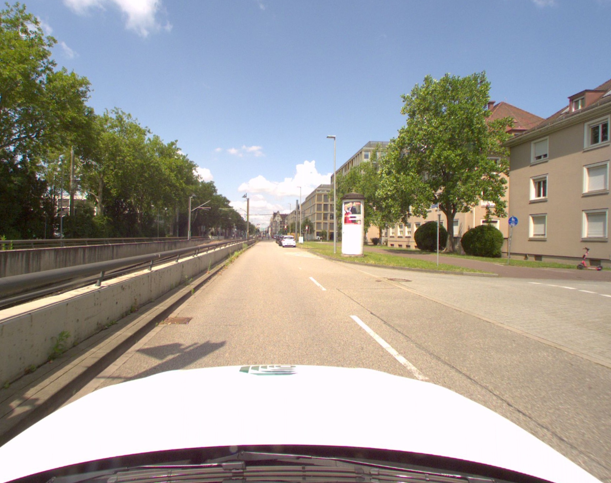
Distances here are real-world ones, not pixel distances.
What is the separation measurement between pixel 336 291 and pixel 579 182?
24.8m

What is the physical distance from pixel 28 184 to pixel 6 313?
108ft

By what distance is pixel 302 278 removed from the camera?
42.4ft

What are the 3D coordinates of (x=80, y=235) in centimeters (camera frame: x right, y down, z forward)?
(-2552, -65, 3622)

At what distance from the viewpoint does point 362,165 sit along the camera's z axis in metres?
51.7

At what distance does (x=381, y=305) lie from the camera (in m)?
8.12

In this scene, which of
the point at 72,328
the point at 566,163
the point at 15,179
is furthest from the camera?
the point at 566,163

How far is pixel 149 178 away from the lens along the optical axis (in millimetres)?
47415

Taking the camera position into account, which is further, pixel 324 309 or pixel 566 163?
pixel 566 163

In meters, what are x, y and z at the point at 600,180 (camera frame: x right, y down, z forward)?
(18.93, -3.95, 25.13)

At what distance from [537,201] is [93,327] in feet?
109

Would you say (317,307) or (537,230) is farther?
(537,230)

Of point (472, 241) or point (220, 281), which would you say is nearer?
point (220, 281)

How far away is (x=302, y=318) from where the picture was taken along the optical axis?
6.71 m

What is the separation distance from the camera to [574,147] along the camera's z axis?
26770mm

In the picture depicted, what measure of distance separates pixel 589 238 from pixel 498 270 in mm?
10789

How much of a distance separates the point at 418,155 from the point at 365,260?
14.5m

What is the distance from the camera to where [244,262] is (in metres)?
19.7

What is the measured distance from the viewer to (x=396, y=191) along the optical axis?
1222 inches

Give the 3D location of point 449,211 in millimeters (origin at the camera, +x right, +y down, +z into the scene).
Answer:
(12537, -2686, 32769)

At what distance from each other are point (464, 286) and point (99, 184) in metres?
44.2

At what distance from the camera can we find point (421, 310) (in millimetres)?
7573

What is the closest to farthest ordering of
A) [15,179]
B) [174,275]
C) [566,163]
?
1. [174,275]
2. [15,179]
3. [566,163]
